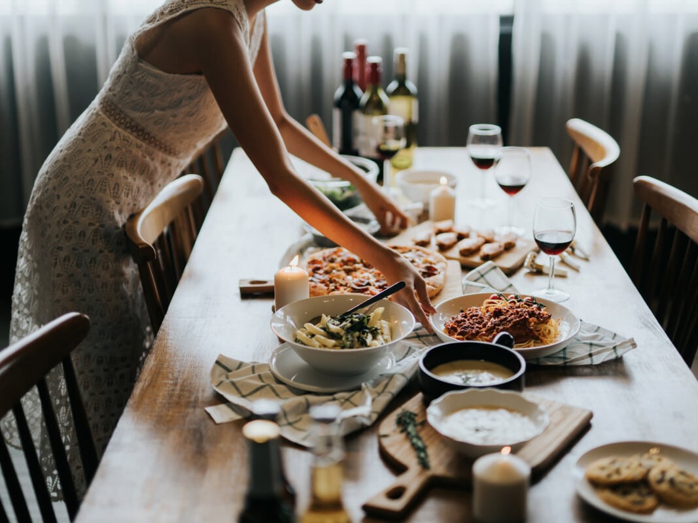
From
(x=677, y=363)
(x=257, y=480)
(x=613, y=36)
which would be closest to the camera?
(x=257, y=480)

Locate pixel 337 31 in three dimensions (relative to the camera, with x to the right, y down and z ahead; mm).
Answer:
(-51, -1004, 3564)

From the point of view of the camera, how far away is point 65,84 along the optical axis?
3.66 m

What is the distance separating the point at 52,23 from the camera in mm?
3564

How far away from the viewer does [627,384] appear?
128cm

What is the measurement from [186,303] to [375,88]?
105cm

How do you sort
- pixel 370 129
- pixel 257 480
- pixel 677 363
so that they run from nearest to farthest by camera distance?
pixel 257 480
pixel 677 363
pixel 370 129

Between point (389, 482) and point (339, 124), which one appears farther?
point (339, 124)

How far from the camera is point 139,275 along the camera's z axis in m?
1.83

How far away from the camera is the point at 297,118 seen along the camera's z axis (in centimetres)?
372

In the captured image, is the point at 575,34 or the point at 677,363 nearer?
the point at 677,363

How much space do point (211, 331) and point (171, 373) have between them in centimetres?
18

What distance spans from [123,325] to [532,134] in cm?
239

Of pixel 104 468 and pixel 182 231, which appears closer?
pixel 104 468

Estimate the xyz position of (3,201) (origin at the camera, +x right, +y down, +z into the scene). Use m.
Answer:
(-1.61, -0.28, 3.84)

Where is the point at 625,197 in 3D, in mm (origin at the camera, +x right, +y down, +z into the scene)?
(1252, -289, 3685)

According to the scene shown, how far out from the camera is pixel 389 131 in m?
2.26

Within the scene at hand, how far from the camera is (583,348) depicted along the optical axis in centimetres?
138

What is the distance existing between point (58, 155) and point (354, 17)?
6.57ft

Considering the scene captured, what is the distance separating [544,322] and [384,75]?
253cm

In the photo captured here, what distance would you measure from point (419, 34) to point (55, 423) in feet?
9.16

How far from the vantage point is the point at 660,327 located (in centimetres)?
147

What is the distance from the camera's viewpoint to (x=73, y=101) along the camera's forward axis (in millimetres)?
3742
